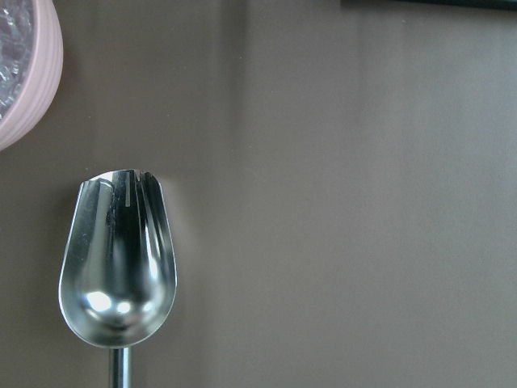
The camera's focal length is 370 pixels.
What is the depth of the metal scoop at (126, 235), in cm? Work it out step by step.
Actual size ≈ 15.0 cm
Endpoints: (106, 347), (138, 170)
Size in pixels = √((138 - 106)² + (347 - 170)²) = 180 px
Depth = focal length × actual size / size in pixels = 370 × 15.0 / 180 = 30.8 cm
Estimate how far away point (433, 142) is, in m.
0.339
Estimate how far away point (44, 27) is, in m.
0.250
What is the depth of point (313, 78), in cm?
33.7
